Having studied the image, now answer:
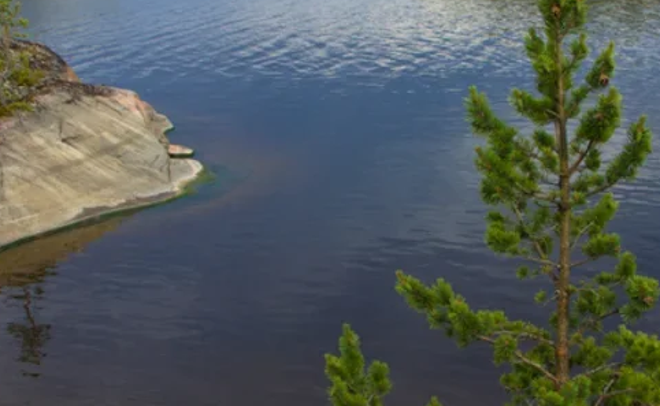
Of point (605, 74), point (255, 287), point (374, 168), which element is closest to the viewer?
point (605, 74)

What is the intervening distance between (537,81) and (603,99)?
2.87 feet

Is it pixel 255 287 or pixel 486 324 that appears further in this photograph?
pixel 255 287

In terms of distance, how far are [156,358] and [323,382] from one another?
5.72m

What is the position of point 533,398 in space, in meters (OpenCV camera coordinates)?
(2.86, 2.76, 13.55)

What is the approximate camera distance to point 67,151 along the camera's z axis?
4582 centimetres

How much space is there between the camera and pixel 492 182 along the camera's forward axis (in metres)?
12.7

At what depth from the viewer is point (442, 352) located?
1200 inches

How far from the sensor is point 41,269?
1560 inches

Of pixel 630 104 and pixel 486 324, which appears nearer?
pixel 486 324

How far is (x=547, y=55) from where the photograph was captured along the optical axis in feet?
40.7

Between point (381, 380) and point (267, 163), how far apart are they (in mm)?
38843

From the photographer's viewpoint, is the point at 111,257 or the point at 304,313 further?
the point at 111,257

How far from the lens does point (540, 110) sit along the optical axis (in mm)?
12770

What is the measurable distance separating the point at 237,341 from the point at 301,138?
24.7 m

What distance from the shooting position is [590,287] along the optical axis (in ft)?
44.3

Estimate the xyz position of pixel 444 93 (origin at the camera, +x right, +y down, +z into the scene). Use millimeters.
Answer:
(7364, -6996, 62751)

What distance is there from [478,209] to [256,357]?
15113 mm

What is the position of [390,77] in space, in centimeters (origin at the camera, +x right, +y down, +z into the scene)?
(433, -871, 6859)

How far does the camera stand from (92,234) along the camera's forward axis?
43.3 m

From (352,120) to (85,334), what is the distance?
92.2ft

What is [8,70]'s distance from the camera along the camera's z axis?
48.7 metres

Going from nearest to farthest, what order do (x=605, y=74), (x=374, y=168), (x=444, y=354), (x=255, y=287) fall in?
(x=605, y=74)
(x=444, y=354)
(x=255, y=287)
(x=374, y=168)
